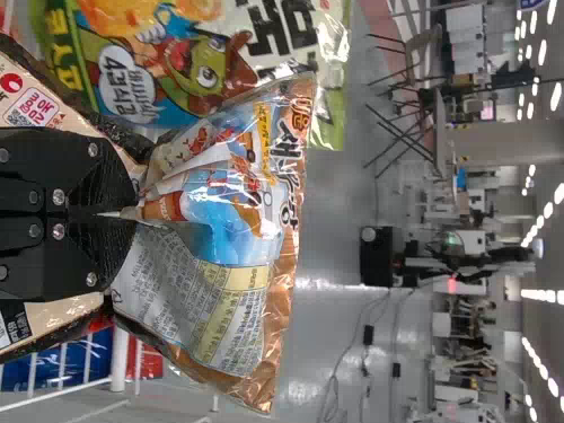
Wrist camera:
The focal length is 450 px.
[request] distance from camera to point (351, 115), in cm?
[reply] 377.7 cm from the camera.
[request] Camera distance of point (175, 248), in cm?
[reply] The camera is 17.2 cm from point (175, 248).
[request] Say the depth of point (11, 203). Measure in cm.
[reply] 12.1 cm or so.
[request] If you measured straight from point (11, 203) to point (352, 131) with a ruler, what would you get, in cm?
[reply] ~379.8 cm
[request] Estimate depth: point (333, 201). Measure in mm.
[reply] Around 3406 mm.
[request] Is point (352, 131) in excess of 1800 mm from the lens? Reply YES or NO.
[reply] YES.
